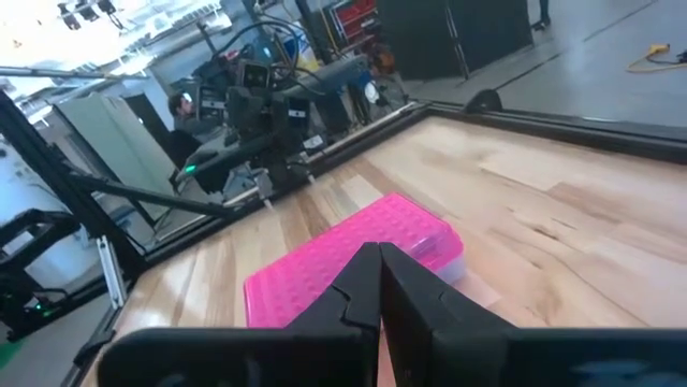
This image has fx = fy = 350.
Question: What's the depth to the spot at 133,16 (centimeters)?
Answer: 359.7

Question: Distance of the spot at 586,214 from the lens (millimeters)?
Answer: 335

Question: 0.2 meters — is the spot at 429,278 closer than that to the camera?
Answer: yes

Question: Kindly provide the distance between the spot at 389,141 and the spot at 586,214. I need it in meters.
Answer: 0.473

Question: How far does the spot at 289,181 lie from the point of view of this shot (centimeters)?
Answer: 75.4

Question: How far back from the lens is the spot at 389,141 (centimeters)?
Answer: 76.6

